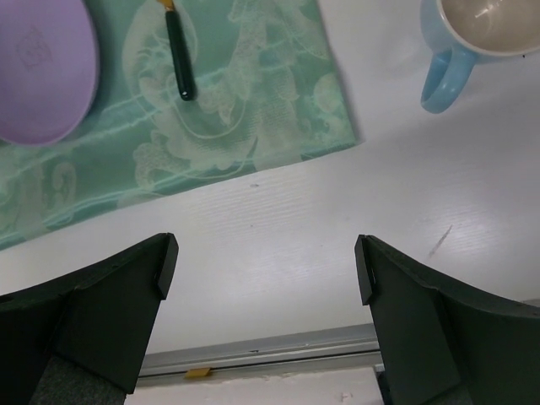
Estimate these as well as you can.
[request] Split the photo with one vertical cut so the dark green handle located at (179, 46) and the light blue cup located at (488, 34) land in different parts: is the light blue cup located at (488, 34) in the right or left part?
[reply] Right.
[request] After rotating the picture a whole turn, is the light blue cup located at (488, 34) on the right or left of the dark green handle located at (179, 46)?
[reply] Right.
